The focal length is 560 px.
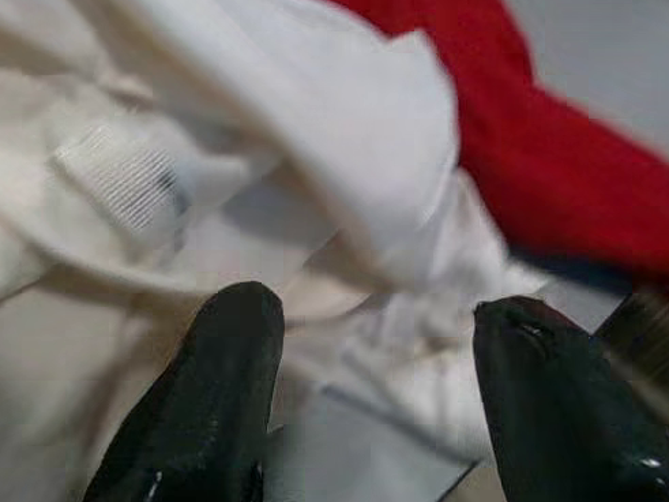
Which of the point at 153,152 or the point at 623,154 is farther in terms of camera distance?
the point at 623,154

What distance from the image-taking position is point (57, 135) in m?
0.109

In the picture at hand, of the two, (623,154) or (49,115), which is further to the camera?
(623,154)

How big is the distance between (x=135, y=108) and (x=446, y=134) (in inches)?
3.41

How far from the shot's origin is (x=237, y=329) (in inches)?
3.13

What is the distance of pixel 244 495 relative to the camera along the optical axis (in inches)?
2.67

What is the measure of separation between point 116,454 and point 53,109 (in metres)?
0.074

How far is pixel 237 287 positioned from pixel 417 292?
88mm

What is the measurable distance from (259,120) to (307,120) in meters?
0.011

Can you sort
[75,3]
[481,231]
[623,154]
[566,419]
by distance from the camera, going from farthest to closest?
[623,154], [481,231], [75,3], [566,419]

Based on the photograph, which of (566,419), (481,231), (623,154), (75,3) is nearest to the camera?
(566,419)

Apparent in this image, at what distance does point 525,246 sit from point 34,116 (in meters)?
0.187

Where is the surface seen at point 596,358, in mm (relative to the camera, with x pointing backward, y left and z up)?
(-73, -35, -14)

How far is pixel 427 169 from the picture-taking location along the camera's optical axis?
146 mm

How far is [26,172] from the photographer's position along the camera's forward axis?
108 millimetres

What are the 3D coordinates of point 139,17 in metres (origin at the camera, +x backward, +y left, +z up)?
(-0.108, 0.038, 0.045)

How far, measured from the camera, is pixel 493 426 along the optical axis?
0.090 m

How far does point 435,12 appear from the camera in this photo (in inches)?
10.44

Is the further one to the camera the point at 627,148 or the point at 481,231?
the point at 627,148

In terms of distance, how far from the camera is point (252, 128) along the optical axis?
119 millimetres

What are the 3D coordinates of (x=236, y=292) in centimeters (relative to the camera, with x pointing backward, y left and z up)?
(-9.5, 1.7, -0.7)

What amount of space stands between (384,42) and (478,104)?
8.8cm

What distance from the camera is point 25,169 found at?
10.8 cm
